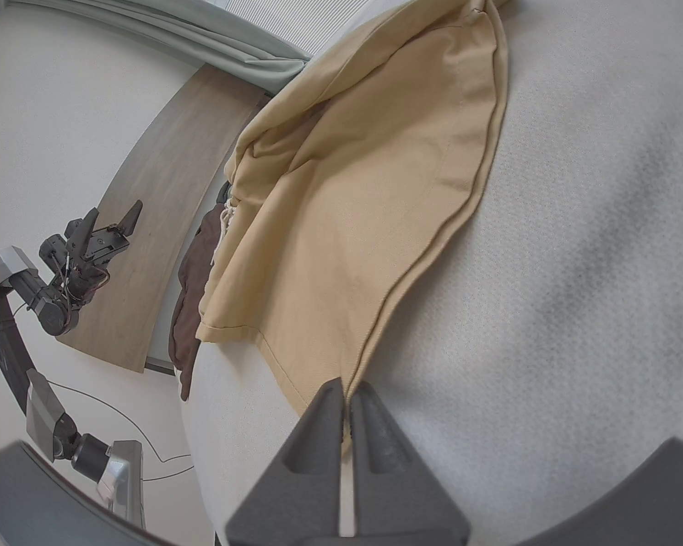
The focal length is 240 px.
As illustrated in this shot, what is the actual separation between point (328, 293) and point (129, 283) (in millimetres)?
967

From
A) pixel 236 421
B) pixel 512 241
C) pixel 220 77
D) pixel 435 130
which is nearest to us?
pixel 512 241

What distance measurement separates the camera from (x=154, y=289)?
29.48 inches

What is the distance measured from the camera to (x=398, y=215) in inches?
4.05

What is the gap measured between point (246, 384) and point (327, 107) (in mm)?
225

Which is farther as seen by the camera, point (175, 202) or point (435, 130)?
point (175, 202)

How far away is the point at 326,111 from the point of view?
0.147 m

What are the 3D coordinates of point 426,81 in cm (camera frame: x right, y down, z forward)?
(4.6, -10.2, 10.0)

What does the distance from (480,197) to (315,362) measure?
0.106 metres

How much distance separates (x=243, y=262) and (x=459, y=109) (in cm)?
17.1

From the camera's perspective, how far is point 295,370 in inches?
5.09

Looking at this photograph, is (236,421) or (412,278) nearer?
(412,278)

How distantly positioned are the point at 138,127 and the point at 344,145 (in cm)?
121.6

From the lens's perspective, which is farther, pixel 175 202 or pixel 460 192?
pixel 175 202

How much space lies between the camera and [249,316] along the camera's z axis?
0.614 ft

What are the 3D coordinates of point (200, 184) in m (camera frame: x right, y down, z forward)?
(-0.611, -0.373, 0.889)

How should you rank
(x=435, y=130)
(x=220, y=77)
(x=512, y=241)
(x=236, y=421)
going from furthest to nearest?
(x=220, y=77) > (x=236, y=421) > (x=435, y=130) > (x=512, y=241)

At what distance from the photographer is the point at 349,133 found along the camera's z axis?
0.144 metres

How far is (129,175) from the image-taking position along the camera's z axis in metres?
0.716

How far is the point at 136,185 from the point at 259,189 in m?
0.940

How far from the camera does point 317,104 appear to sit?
0.151 meters

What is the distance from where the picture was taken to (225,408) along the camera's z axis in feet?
0.670

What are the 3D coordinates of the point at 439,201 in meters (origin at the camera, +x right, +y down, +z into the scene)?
(0.039, -0.028, 0.088)
